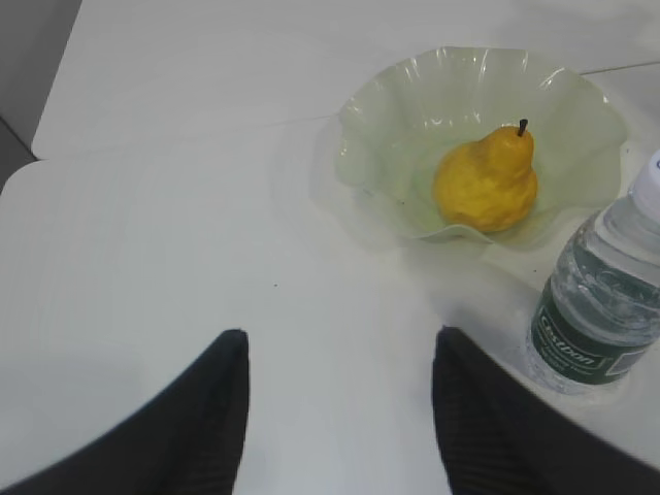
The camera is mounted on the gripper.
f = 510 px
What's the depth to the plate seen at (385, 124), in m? 0.450 m.
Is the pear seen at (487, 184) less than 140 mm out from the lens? Nope.
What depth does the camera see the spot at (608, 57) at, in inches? 20.1 in.
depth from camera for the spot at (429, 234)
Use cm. 34.3 cm.
